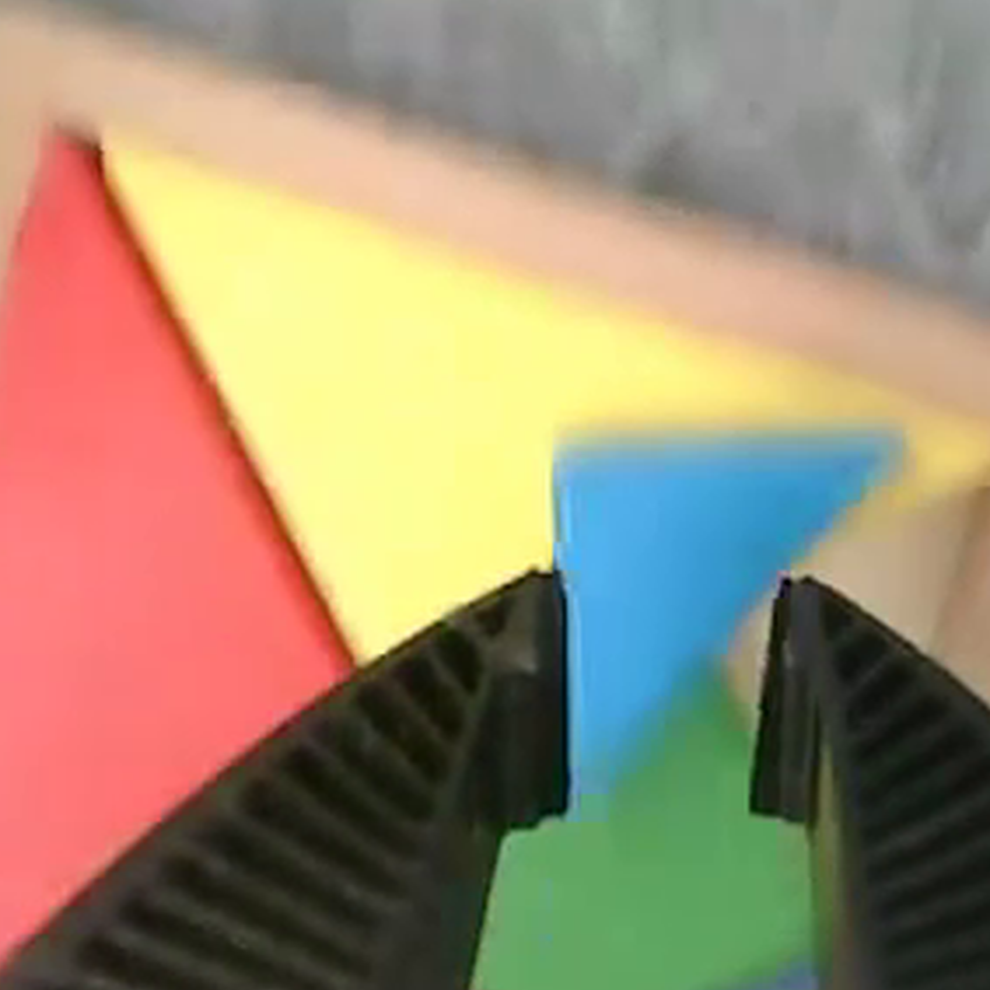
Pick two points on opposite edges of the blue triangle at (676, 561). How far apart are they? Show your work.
Actual size ≈ 2.5 cm
Edges: (561, 458), (740, 619)
Size in the image = √((740 - 561)² + (619 - 458)²) = 241 px
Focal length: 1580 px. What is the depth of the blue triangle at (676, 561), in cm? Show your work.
Distance from the camera = focal length · actual size / size in the image = 1580 · 2.5 / 241 = 16.4 cm
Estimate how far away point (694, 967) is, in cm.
16.3
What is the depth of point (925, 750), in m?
0.10
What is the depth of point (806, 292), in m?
0.16
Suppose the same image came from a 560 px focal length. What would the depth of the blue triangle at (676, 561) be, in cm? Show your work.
Distance from the camera = focal length · actual size / size in the image = 560 · 2.5 / 241 = 5.8 cm
